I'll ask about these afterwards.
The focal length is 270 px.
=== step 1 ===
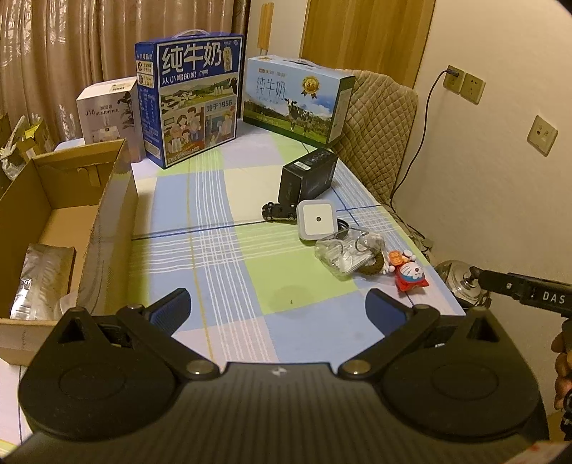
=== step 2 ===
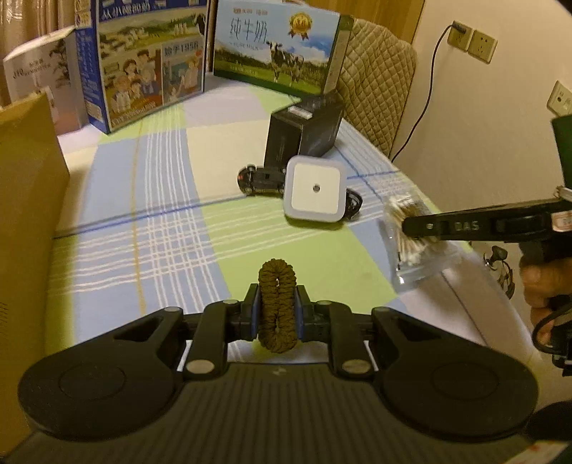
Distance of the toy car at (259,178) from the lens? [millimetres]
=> 300 mm.
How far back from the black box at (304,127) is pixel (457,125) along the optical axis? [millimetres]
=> 388 mm.
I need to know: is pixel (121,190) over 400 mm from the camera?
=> No.
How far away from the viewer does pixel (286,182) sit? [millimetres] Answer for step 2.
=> 268 mm.
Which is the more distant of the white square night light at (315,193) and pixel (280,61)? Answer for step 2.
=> Pixel (280,61).
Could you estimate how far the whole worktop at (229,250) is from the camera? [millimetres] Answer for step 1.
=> 407 mm.
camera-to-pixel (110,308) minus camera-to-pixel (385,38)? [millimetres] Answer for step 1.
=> -456 mm.
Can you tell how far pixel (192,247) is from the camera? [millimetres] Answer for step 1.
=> 402 mm.
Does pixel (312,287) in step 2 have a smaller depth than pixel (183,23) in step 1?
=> Yes.
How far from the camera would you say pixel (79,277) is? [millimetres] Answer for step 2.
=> 197 mm.
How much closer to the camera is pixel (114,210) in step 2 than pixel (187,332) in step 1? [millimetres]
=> 42 mm.
